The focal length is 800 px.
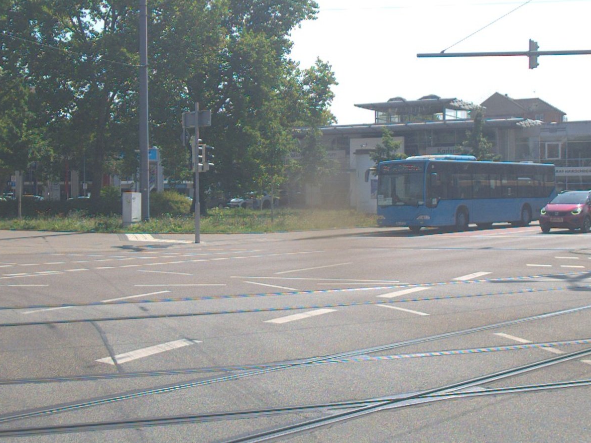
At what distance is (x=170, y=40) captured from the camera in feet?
140

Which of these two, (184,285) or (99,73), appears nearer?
(184,285)

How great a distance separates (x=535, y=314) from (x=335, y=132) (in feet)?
225

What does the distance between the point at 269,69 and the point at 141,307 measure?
38.7m

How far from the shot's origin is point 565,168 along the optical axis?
234 ft

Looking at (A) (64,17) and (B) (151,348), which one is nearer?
(B) (151,348)

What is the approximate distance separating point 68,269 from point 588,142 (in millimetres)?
66820

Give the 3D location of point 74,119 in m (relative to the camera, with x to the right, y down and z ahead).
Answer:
(-14.13, -6.24, 50.49)

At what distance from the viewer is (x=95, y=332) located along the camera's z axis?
8.70 m

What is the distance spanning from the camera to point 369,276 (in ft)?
47.7

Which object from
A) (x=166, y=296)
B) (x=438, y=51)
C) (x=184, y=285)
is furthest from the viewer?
(x=438, y=51)

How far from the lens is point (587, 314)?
10399mm

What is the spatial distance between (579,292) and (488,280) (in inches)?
84.3

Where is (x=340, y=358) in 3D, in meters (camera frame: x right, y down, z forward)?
(0.42, 1.22, 7.64)

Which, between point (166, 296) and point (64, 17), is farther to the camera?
point (64, 17)

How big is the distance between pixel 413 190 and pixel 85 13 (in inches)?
884

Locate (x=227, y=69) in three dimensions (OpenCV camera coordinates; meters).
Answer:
(-4.37, -9.29, 51.00)

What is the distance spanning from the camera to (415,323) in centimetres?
964

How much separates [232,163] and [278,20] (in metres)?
9.89

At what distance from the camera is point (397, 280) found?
14075 millimetres

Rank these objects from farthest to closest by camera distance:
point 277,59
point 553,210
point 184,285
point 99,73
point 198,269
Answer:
point 277,59 → point 99,73 → point 553,210 → point 198,269 → point 184,285

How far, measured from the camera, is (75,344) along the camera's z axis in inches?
315

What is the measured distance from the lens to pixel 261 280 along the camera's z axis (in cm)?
1375
